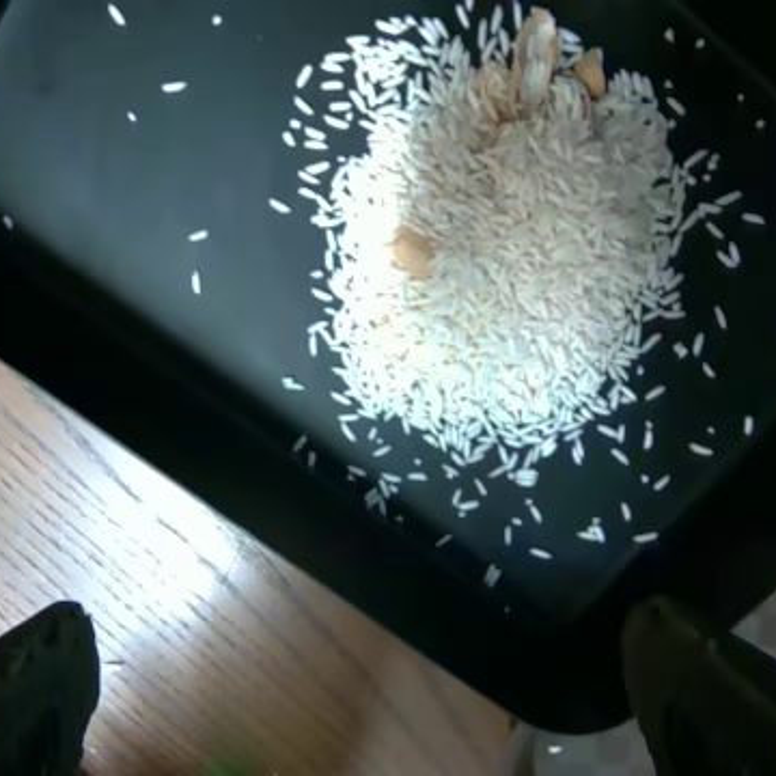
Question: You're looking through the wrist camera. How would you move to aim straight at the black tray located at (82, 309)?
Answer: left by 8.3 centimeters / up by 0.0 centimeters

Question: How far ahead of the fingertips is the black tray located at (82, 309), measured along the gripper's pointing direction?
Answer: 13.2 centimeters

